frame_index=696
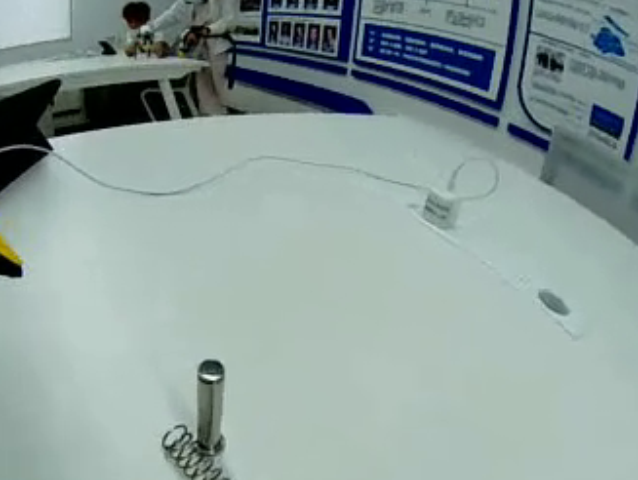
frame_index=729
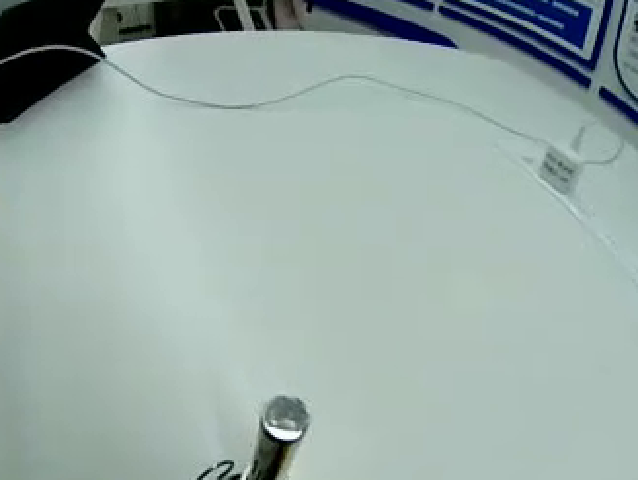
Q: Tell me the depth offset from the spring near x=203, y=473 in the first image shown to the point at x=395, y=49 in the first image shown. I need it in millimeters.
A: 2331
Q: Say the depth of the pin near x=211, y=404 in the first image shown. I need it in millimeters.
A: 158
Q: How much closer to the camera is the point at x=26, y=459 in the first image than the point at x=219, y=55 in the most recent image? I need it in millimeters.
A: 347
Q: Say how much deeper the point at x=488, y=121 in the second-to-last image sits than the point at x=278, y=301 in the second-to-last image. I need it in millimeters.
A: 1845
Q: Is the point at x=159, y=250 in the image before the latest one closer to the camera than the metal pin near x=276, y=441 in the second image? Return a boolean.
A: False
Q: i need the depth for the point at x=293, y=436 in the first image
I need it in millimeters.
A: 197
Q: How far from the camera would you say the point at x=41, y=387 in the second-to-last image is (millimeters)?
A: 182
